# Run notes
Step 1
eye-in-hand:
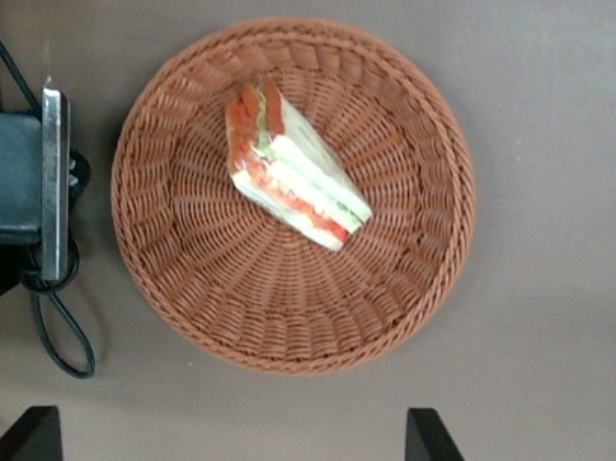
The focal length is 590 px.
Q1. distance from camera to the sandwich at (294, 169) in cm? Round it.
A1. Looks like 39 cm.

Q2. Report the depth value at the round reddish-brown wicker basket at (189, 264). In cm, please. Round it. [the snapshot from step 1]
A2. 53 cm.

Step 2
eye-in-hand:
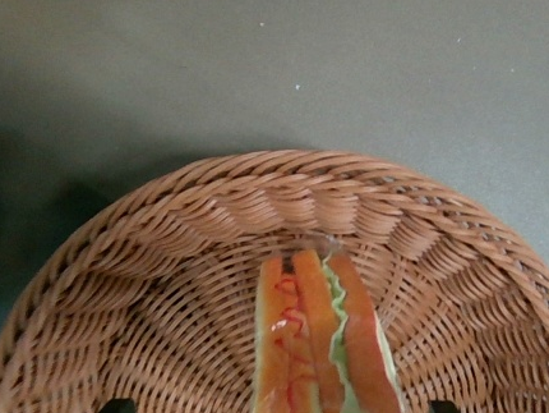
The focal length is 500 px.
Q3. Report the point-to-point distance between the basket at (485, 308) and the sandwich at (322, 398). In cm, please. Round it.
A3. Roughly 12 cm.

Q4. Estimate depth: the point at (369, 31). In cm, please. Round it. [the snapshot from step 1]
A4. Roughly 48 cm.

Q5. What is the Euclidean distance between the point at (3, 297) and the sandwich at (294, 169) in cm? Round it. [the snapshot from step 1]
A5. About 36 cm, straight-line.

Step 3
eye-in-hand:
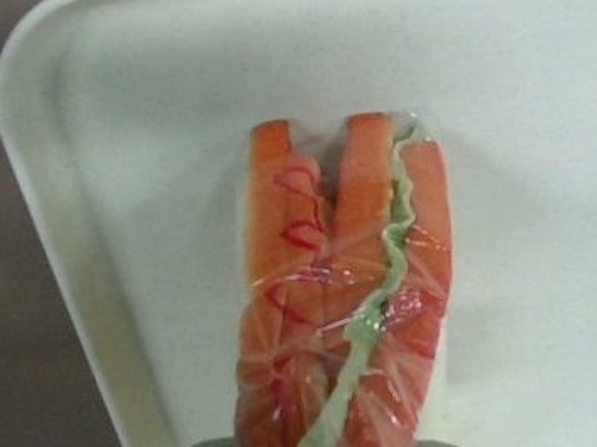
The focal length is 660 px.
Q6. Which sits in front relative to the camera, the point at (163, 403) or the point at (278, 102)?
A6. It looks like the point at (278, 102) is nearer.

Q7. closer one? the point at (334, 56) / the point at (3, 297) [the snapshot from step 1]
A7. Closer: the point at (334, 56)

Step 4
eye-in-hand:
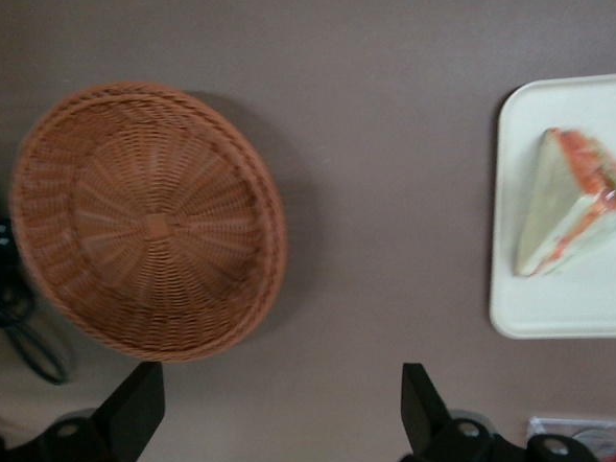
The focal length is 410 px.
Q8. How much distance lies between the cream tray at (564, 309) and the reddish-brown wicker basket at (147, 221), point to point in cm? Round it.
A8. ~47 cm

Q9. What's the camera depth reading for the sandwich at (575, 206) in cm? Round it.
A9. I'd say 33 cm.

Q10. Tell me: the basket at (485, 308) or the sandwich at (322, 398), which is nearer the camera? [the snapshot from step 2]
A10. It looks like the sandwich is nearer.

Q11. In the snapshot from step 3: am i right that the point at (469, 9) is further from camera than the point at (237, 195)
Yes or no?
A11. No.

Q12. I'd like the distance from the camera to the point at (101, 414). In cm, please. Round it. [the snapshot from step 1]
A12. It's 60 cm away.

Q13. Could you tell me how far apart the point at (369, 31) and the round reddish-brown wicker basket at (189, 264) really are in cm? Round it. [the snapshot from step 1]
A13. Straight line: 26 cm.

